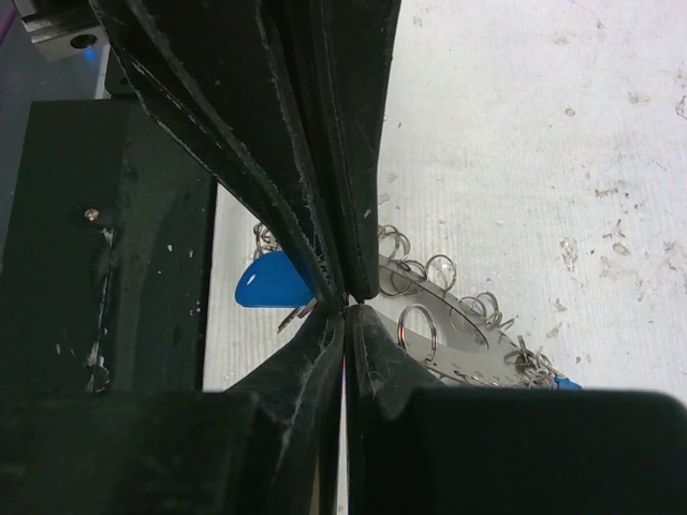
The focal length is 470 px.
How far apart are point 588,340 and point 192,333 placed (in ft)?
0.786

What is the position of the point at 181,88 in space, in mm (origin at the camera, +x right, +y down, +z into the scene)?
(-36, -37, 103)

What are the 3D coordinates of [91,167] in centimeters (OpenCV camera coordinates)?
(-17.0, -6.1, 31.6)

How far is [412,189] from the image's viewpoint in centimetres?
30.5

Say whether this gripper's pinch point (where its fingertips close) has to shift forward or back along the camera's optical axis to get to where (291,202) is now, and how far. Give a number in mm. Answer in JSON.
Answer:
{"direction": "back", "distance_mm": 54}

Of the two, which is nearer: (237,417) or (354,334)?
(237,417)

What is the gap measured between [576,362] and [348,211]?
22.8cm

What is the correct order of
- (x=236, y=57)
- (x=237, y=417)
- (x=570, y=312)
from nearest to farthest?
(x=237, y=417) < (x=236, y=57) < (x=570, y=312)

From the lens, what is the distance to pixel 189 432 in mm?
33

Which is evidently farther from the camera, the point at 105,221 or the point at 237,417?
the point at 105,221

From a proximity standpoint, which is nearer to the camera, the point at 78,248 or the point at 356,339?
the point at 356,339

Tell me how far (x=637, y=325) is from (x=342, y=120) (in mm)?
265

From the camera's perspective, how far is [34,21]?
10.5 cm

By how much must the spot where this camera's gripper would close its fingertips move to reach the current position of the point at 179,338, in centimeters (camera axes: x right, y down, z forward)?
(-10.0, 3.2, 13.8)

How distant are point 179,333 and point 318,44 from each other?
24.4 cm

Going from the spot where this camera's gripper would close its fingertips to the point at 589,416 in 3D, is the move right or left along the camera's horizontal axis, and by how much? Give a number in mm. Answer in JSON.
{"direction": "right", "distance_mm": 17}

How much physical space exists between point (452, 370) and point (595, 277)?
0.352ft

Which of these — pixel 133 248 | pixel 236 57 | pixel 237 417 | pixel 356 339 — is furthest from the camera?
pixel 133 248

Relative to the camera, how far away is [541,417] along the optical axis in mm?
32

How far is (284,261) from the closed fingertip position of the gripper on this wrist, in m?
0.026

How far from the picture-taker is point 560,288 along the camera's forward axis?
0.283 metres

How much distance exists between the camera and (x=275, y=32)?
0.250 ft

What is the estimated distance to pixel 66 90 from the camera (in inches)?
13.26

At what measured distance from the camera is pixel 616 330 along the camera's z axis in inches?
10.82

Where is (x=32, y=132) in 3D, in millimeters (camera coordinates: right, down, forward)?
(-217, -87, 327)

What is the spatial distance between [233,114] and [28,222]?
0.975ft

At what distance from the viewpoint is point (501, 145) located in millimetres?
310
